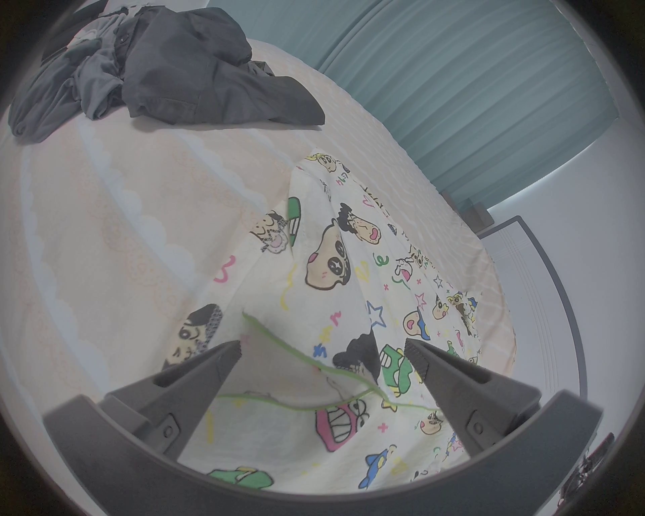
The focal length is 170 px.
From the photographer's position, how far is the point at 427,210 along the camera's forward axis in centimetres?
49.6

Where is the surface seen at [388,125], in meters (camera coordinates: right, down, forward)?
(0.500, -0.995, 1.060)

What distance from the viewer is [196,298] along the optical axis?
0.08 meters

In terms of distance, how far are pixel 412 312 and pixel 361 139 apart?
443mm

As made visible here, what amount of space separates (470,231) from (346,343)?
96.8 cm

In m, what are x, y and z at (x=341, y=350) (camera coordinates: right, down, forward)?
(0.012, 0.060, 0.104)

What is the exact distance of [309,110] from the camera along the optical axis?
0.22 meters

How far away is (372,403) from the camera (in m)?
0.11

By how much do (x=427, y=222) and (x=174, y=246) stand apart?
517mm

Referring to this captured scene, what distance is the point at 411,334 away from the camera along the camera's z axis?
0.17 metres

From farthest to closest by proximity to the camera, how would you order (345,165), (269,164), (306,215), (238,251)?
(345,165), (269,164), (306,215), (238,251)

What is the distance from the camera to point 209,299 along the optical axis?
0.282ft

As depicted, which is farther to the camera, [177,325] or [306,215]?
[306,215]

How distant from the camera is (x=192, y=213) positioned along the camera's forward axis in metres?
0.10

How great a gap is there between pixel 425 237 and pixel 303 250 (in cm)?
34.2

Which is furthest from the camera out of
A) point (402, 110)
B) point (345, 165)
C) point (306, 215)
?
point (402, 110)

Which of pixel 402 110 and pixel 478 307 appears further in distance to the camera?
pixel 402 110

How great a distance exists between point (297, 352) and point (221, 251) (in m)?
0.08

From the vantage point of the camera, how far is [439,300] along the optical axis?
0.822 ft

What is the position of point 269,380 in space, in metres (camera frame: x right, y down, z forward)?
(-0.029, 0.068, 0.083)

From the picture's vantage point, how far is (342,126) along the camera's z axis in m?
0.37

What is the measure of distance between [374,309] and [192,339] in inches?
5.57

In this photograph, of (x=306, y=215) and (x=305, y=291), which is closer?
(x=305, y=291)
